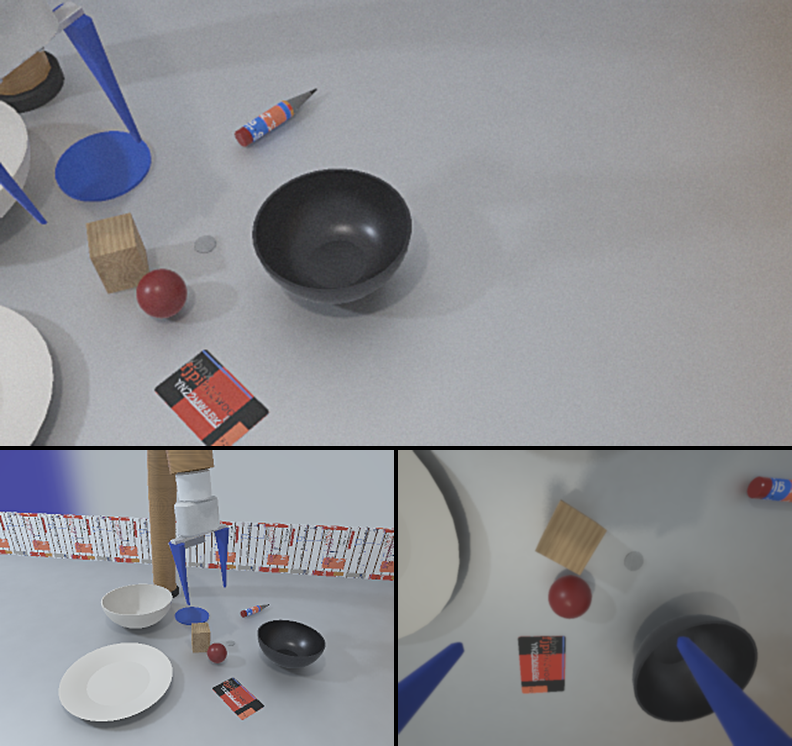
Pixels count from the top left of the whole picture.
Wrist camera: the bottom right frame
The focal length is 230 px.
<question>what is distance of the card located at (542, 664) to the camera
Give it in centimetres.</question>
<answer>27.7 centimetres</answer>
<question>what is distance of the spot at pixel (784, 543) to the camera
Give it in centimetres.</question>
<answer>25.7 centimetres</answer>
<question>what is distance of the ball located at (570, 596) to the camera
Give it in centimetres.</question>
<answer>20.3 centimetres</answer>
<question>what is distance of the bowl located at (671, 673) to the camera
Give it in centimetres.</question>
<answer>30.4 centimetres</answer>
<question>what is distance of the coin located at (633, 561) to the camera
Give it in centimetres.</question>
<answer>23.9 centimetres</answer>
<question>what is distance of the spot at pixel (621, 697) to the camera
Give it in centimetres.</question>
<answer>32.0 centimetres</answer>
